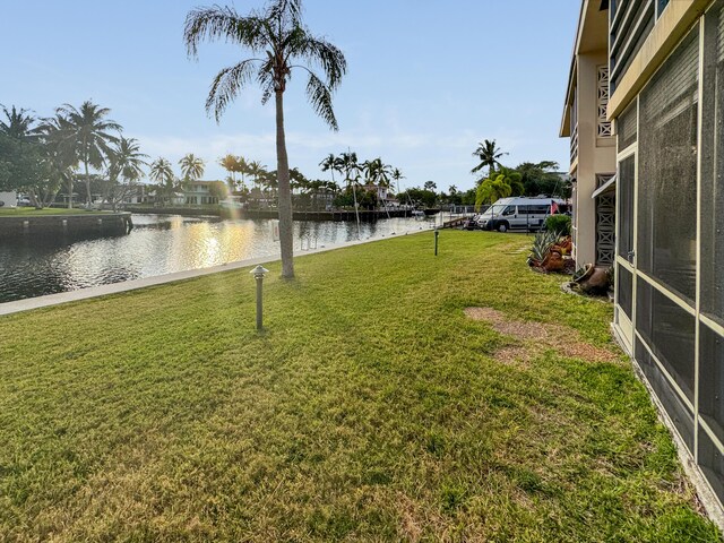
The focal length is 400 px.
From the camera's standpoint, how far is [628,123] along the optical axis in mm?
4367

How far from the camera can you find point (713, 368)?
2188 millimetres

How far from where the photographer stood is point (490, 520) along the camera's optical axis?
7.23 ft

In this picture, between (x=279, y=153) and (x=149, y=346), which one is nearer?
(x=149, y=346)

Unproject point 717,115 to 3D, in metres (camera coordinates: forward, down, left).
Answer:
(2.08, -0.80, -1.84)

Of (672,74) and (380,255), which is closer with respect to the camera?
(672,74)

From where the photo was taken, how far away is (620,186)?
4836 mm

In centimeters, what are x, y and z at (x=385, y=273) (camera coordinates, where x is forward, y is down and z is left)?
(1062, 4, -61)

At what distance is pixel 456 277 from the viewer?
9484 mm

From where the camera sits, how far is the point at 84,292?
30.4 ft

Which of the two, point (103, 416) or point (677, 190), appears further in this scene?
point (103, 416)

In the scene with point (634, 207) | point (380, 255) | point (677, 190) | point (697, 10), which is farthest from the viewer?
point (380, 255)

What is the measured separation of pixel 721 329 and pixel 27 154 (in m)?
55.2

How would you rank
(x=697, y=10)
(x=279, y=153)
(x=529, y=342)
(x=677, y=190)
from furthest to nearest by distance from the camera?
(x=279, y=153) > (x=529, y=342) > (x=677, y=190) > (x=697, y=10)

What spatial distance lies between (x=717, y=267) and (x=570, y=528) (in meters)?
1.58

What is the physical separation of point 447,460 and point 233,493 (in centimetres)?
139

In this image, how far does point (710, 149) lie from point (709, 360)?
1149 millimetres

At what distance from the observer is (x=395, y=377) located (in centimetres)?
405

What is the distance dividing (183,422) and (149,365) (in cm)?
155

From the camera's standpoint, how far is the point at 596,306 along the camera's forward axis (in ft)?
21.4

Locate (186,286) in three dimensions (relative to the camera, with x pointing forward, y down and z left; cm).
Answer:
(978, 37, 428)

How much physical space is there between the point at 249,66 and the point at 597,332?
9.68 meters

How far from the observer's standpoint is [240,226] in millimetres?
43469
